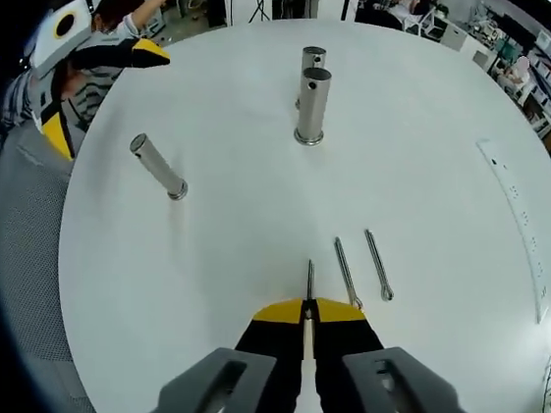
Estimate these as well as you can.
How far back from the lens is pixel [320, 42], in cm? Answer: 28.0 cm
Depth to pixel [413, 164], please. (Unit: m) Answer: 0.168 m
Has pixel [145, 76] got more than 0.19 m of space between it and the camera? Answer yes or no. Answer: Yes
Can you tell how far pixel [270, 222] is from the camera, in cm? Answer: 15.2 cm
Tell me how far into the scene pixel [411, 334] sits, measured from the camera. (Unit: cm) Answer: 10.8 cm
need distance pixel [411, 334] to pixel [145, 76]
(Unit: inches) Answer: 20.1 in
